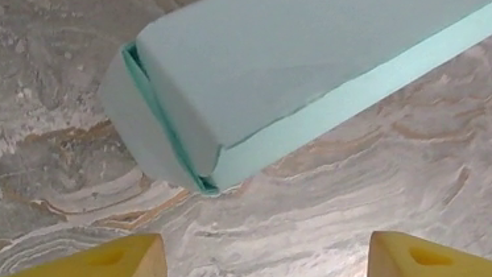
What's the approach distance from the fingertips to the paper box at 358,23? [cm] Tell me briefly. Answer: 4.7 cm from the fingertips.
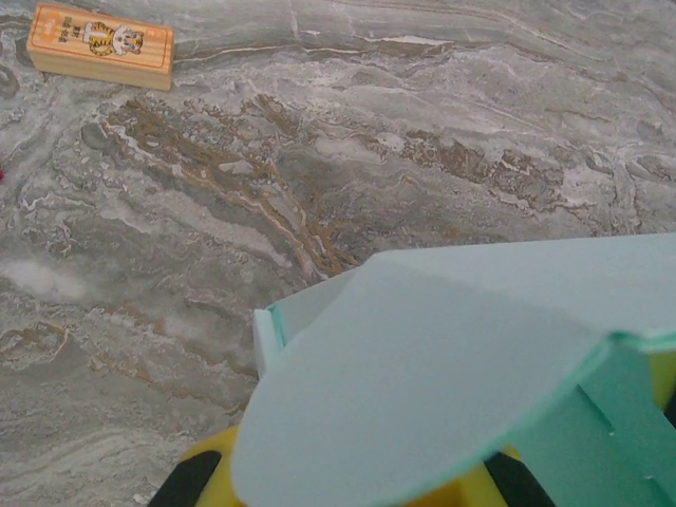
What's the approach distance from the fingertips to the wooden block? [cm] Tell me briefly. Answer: 15.0 cm from the fingertips.
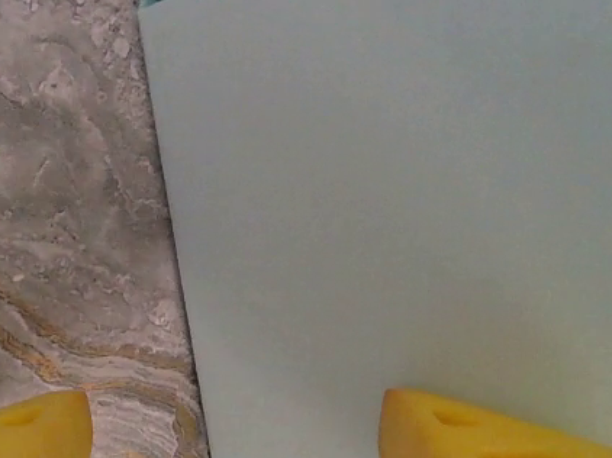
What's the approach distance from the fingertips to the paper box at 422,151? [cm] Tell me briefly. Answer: 1.2 cm from the fingertips.
